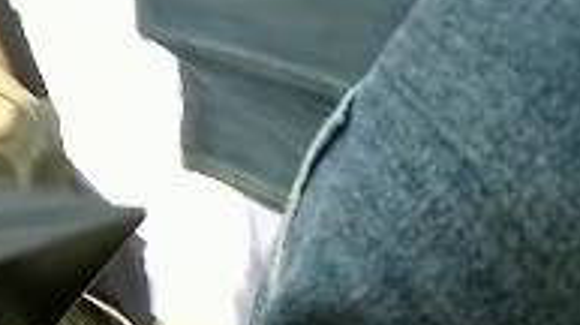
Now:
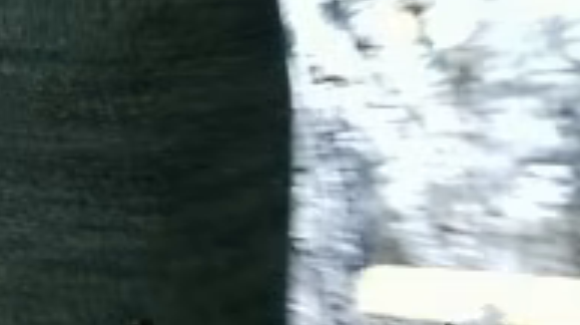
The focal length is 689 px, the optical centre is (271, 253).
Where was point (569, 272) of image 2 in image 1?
out of view
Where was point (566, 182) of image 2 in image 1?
out of view
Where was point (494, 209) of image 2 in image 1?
out of view
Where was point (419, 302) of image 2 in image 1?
out of view
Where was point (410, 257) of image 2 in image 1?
out of view
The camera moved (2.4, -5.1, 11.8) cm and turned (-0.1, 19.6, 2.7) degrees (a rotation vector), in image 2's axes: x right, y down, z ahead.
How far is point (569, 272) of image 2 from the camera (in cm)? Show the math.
In image 1: out of view, so can't triangulate
Estimated depth ≈ 18.4 cm
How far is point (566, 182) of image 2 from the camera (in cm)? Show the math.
In image 1: out of view, so can't triangulate
Estimated depth ≈ 17.7 cm
